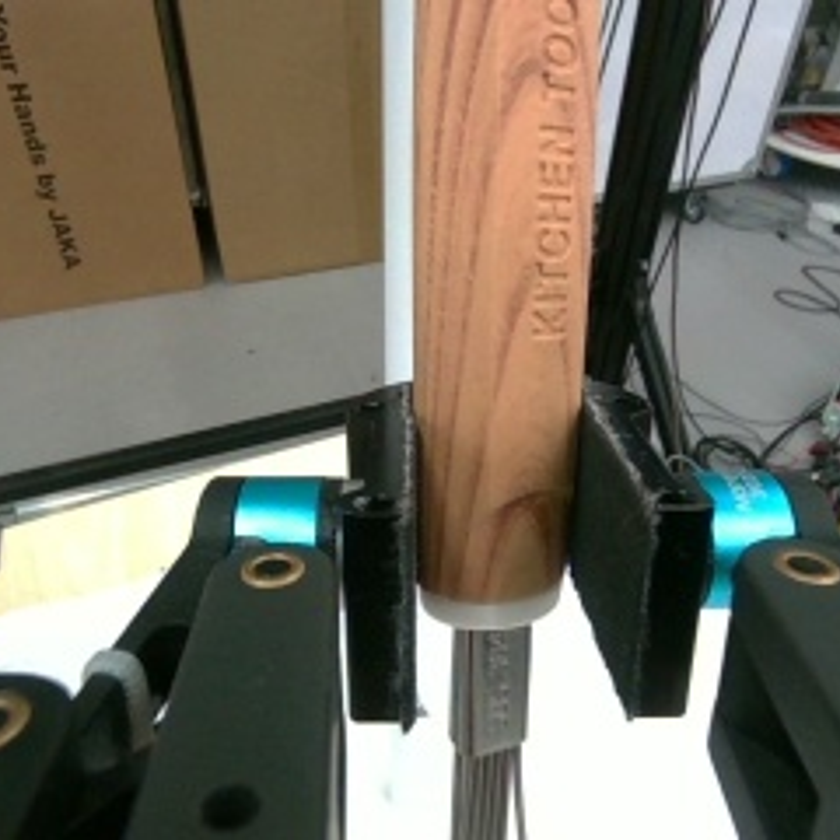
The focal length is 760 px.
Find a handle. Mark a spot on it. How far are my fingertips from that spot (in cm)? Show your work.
Where the fingertips would meet: at (472, 463), depth ≈ 11.2 cm
Handle: at (498, 299), depth ≈ 9.2 cm
Ahead = object depth - fingertip depth = 9.2 - 11.2 = -2.0 cm
Right of the fingertips ≈ 0.2 cm
Down from the fingertips ≈ -2.1 cm
Total distance = √(ahead² + right² + down²) = √((-2.0)² + 0.2² + (-2.1)²) = 2.9 cm
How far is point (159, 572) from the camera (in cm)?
49.2
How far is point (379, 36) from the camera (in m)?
1.677
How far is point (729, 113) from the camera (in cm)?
230.5
